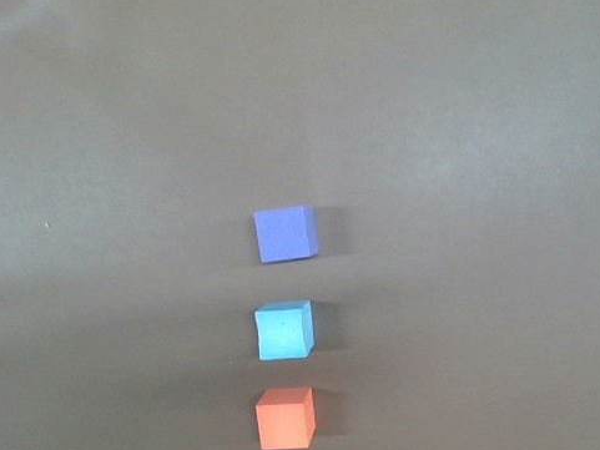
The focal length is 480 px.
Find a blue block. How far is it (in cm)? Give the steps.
Location: (285, 229)
Edge pixels: (257, 238), (315, 230)
Size in the image = √((315 - 257)² + (238 - 230)²) = 59 px
Real size ≈ 6.9 cm
Distance = focal length × real size / size in the image = 480 × 6.9 / 59 = 56.1 cm
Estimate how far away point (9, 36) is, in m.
0.617
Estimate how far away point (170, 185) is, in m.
0.632
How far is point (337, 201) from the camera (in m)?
0.615
